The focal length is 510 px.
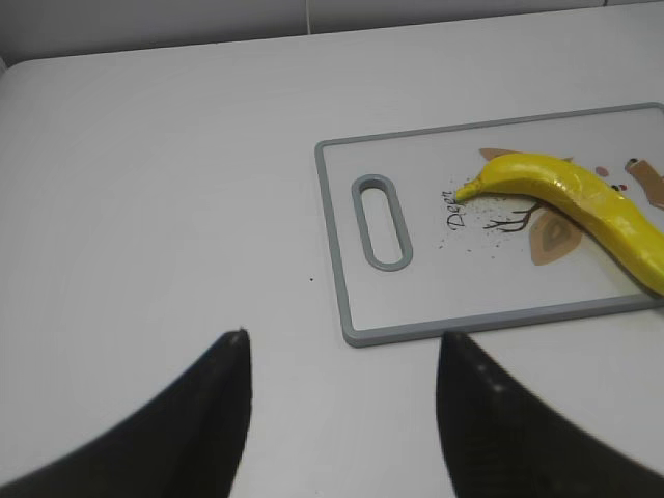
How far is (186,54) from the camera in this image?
654 millimetres

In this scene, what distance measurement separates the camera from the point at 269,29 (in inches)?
26.89

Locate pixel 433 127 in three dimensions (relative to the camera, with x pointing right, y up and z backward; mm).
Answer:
(101, 110, -524)

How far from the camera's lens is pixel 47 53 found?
68.0cm

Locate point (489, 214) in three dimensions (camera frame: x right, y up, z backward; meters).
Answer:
(0.134, 0.017, -0.443)

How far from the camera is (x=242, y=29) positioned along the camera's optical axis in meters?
0.680

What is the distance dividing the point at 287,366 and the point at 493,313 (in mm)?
157

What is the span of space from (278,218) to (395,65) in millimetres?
267

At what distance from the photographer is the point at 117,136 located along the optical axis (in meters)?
0.553

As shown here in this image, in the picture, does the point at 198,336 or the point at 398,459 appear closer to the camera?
the point at 398,459

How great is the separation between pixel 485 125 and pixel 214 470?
48.8 cm

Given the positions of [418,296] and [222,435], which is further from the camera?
[418,296]

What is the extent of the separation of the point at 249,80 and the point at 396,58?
7.06 inches

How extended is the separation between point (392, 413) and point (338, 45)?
47.1cm

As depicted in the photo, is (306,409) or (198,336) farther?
(198,336)

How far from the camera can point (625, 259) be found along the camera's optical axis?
1.279ft

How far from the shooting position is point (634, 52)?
595 mm

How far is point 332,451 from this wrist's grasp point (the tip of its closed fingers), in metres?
0.236

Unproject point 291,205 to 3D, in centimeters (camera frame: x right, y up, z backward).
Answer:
(-4.1, 2.6, -47.2)

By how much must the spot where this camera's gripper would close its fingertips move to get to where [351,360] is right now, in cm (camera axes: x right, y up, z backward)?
(1.0, -6.0, -24.9)

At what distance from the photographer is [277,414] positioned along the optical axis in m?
0.347

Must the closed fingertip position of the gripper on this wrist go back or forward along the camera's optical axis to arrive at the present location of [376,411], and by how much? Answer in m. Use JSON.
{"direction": "forward", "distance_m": 0.225}

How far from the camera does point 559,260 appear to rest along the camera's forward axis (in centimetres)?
40.8

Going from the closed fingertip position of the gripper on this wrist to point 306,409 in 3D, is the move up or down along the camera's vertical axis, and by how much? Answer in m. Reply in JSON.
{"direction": "down", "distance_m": 0.087}

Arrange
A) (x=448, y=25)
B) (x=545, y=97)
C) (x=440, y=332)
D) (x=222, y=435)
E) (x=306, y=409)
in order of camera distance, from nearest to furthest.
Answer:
(x=222, y=435)
(x=306, y=409)
(x=440, y=332)
(x=545, y=97)
(x=448, y=25)

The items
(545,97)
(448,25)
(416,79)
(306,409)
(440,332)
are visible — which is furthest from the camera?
(448,25)

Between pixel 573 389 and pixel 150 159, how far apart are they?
1.421ft
